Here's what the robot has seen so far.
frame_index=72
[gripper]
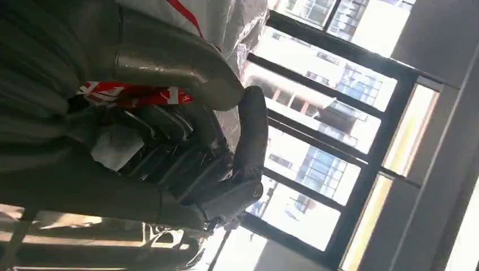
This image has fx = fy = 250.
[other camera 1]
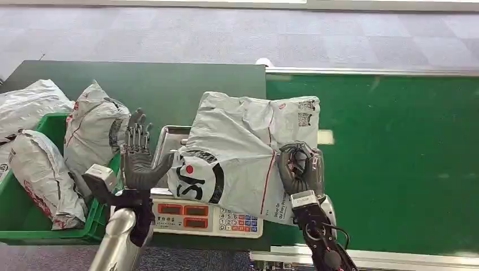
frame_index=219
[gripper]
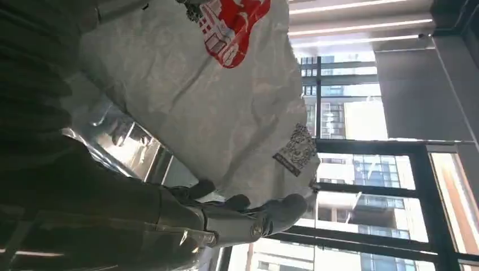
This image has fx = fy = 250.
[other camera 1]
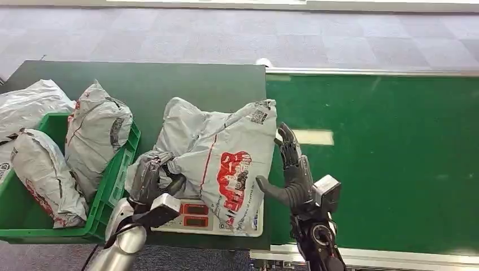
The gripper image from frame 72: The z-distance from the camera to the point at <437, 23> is 238 cm.
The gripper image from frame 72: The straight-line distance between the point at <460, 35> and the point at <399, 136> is 111 cm.
